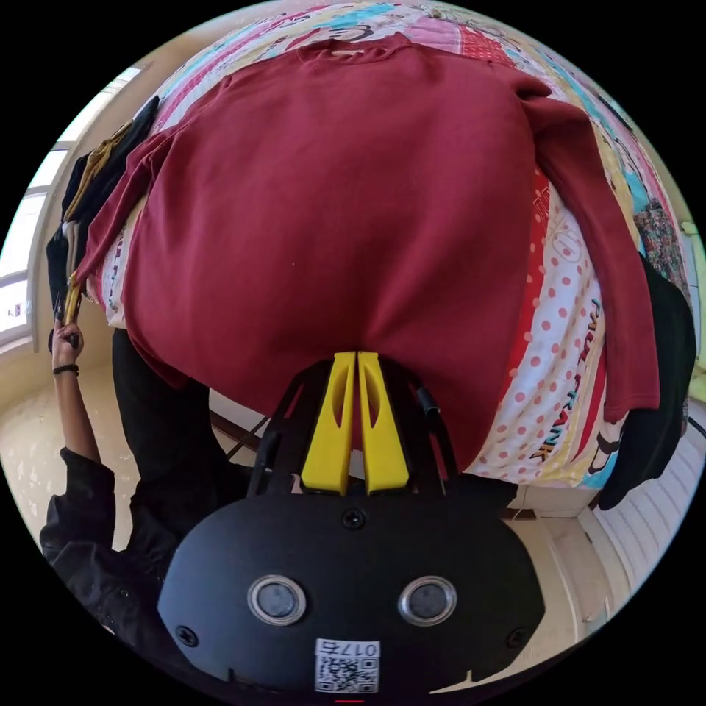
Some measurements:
### Judging by depth only, is the surface at column 487, row 226 nearer to the viewer than the surface at column 218, row 359? Answer yes or no.
yes

### Which sits closer to the camera, the surface at column 433, row 371 or the surface at column 294, row 421, in this frame? Answer in a sentence.
Comparing the surface at column 433, row 371 with the surface at column 294, row 421, the nearer to the camera is the surface at column 294, row 421.

### From the surface at column 218, row 359, how far is the surface at column 421, row 253? Answer in a sentence.
The actual distance between the surface at column 218, row 359 and the surface at column 421, row 253 is close to 20.8 cm.

### What's the depth of the surface at column 303, row 220 in this frame? Answer in a sentence.
The camera depth at the surface at column 303, row 220 is 13.7 cm.

